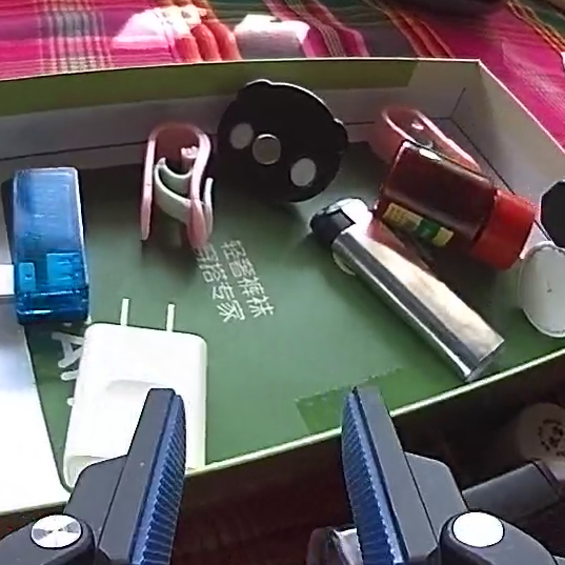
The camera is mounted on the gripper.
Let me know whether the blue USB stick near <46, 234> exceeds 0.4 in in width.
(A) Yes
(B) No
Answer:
(A) Yes
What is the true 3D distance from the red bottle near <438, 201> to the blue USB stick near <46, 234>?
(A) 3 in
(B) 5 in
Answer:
(B) 5 in
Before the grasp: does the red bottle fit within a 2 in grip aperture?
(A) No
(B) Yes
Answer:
(B) Yes
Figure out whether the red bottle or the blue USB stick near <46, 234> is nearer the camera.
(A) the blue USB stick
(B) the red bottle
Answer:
(A) the blue USB stick
